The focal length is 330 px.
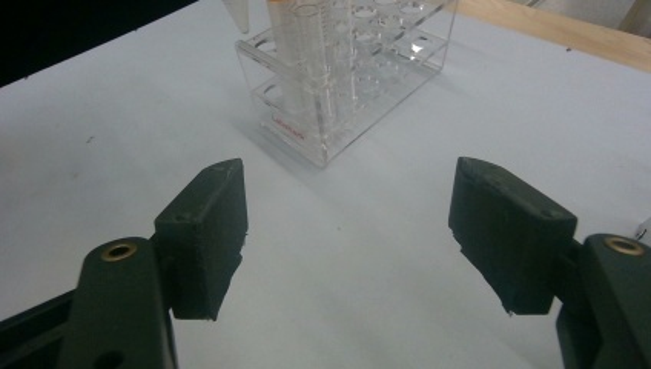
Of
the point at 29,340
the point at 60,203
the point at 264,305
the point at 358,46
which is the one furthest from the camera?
the point at 60,203

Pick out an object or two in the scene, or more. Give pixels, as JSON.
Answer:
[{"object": "clear rack", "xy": [346, 85]}]

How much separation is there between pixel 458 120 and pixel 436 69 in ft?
0.210

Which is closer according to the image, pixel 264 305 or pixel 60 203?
pixel 264 305

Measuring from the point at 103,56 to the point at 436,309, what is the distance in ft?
1.368

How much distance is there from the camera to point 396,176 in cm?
23.8

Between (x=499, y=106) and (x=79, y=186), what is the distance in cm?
33.9

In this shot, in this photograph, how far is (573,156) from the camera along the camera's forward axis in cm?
23.7

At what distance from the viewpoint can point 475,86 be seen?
29.0cm

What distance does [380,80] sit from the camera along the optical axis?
9.81 inches

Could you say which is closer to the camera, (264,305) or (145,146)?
(264,305)

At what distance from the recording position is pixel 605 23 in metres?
1.557

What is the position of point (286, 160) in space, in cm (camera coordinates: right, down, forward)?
(-3.0, -1.8, 25.6)

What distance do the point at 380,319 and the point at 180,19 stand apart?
16.37 inches

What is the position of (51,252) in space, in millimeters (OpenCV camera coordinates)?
(-182, 46, 221)

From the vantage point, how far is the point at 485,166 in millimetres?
93

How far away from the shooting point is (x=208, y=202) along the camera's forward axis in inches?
3.00

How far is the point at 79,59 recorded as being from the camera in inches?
14.46
